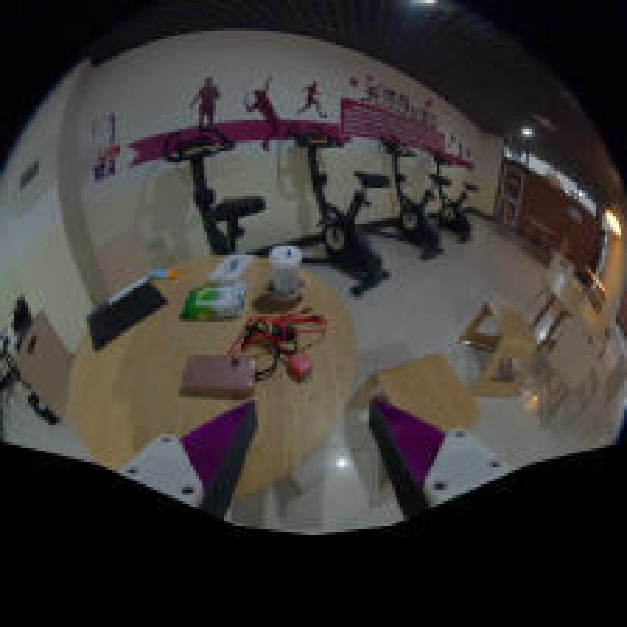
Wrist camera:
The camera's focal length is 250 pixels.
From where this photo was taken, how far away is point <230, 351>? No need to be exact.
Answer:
Depth: 23 in.
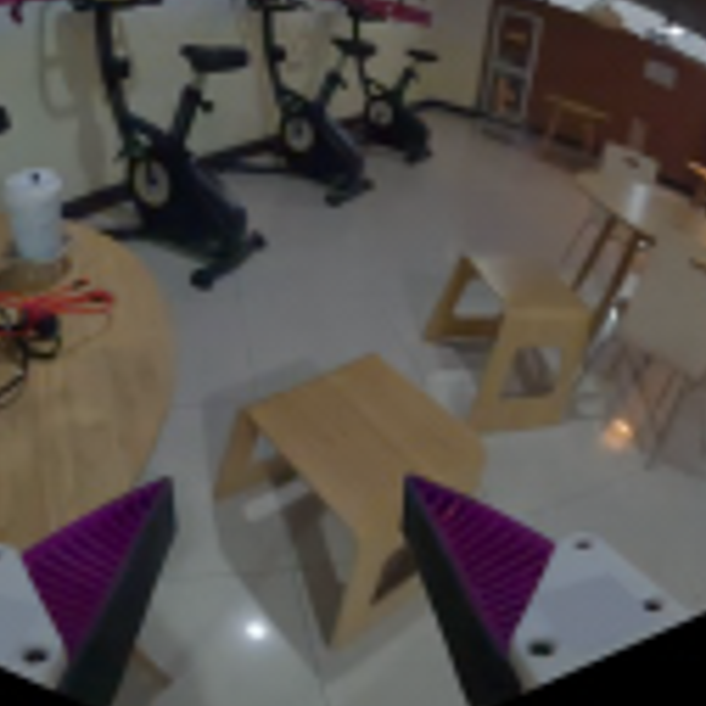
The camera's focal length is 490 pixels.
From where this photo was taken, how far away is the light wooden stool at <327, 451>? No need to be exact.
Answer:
Depth: 36 in.
